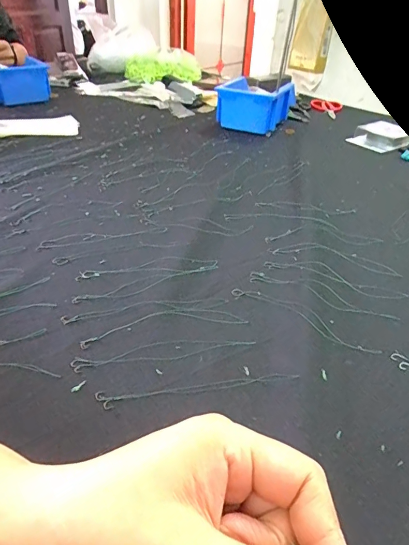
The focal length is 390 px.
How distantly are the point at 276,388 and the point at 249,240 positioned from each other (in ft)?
0.700

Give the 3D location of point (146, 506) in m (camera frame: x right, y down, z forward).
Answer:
(-0.020, 0.082, 0.136)

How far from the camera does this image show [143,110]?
0.908 metres

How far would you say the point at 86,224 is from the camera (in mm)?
490

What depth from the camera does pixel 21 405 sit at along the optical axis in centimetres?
28.1

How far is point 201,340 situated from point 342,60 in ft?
6.181

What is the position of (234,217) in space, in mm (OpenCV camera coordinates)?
(39, -73, 516)

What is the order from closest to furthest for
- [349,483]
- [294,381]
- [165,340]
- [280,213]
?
[349,483]
[294,381]
[165,340]
[280,213]

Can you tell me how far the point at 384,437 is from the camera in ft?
0.891

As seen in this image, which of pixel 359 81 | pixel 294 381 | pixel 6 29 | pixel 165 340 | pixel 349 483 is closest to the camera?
pixel 349 483

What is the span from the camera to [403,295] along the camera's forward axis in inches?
15.76

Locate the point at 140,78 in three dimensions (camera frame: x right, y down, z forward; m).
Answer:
(-0.186, -0.561, 1.125)

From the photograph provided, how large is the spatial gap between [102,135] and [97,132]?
0.068 ft

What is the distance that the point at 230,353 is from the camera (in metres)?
0.331

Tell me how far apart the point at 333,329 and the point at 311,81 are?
72.87 inches

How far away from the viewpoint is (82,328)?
346 mm

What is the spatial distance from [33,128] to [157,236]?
0.507 m

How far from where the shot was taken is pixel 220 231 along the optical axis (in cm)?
48.7

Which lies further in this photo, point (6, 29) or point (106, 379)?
point (6, 29)

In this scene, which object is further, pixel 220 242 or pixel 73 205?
pixel 73 205

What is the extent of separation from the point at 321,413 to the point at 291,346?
0.065 meters

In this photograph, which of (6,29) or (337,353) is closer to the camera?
(337,353)

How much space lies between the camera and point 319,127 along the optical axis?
0.857 metres
